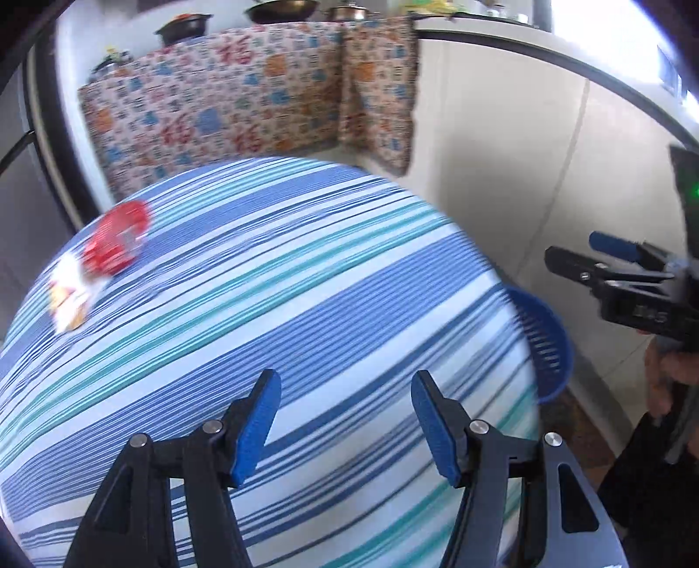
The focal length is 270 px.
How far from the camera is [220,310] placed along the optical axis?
18.3 centimetres

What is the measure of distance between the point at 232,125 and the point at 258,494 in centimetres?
101.0

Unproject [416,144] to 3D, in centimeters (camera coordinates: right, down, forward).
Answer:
(24.5, -54.1, 78.5)

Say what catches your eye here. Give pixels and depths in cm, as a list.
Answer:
- table [349,284]: 19.9 cm

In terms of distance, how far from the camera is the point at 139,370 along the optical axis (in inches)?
5.82

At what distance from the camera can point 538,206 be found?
51.4 centimetres

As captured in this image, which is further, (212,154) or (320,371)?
(212,154)

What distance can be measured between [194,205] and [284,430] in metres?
0.300

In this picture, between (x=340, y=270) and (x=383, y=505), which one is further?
(x=340, y=270)

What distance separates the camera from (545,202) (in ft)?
1.603

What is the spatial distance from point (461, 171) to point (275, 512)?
85.8 cm

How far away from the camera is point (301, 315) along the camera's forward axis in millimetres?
181

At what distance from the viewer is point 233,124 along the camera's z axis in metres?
0.727

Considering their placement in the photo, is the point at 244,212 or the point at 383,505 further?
the point at 244,212

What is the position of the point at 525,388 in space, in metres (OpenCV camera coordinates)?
(0.117, 0.056, 0.140)

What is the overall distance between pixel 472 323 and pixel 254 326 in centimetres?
15.1

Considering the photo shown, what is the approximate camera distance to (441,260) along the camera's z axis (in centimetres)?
21.7

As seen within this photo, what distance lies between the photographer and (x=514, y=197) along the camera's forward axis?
1.872 ft
